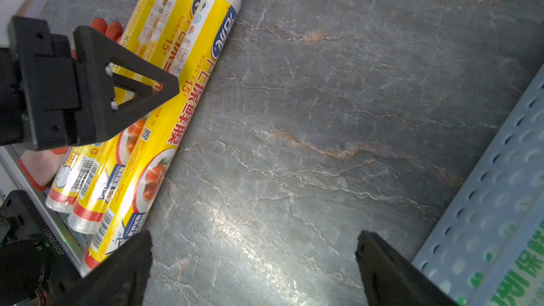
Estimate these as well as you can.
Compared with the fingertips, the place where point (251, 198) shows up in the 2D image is higher.
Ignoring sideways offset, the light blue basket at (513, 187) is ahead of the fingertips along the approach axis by 0.037 m.
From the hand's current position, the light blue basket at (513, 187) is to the right.
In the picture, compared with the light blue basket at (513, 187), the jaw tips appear lower.
